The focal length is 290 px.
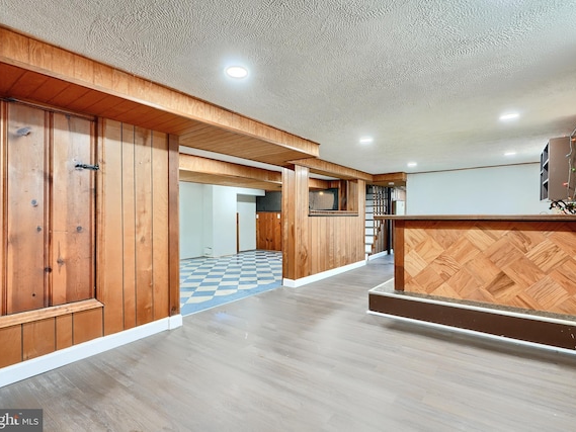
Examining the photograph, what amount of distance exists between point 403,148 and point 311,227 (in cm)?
205

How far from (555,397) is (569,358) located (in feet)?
2.49

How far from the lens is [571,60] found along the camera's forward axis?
6.47 ft

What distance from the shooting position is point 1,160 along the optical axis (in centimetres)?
215

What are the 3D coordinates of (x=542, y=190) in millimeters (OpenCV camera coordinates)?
(3577, -356, 3981)

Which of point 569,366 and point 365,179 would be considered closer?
point 569,366

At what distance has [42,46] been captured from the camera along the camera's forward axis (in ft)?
6.14

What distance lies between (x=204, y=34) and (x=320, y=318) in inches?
117

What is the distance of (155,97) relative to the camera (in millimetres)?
2412

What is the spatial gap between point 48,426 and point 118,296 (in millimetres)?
1159

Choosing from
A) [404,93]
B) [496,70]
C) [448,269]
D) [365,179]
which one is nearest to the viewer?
[496,70]

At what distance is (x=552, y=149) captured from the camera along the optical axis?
3137mm

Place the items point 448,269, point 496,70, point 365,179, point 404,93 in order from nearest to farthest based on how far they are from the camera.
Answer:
point 496,70 → point 404,93 → point 448,269 → point 365,179

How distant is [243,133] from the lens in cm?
316

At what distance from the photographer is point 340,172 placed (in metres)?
6.18

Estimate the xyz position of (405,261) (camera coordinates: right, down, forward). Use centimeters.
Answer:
(138, 53, 336)

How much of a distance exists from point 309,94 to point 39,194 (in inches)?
92.0

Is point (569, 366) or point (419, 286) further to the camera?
point (419, 286)

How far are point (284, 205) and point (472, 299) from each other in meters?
3.10

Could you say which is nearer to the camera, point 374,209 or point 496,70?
point 496,70

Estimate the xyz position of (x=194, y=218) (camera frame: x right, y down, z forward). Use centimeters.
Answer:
(-278, 6, 880)

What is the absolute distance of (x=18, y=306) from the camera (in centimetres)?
224

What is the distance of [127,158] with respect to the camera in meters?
2.80
